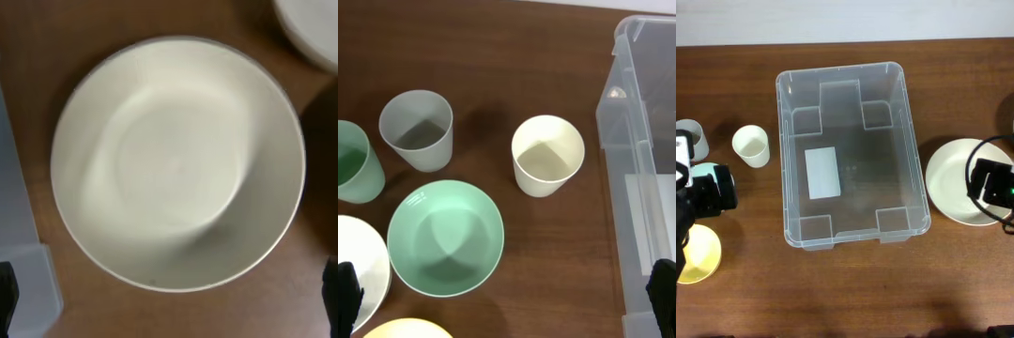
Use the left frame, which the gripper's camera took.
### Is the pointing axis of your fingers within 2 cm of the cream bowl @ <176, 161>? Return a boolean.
False

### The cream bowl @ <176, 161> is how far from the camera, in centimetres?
29.2 cm.

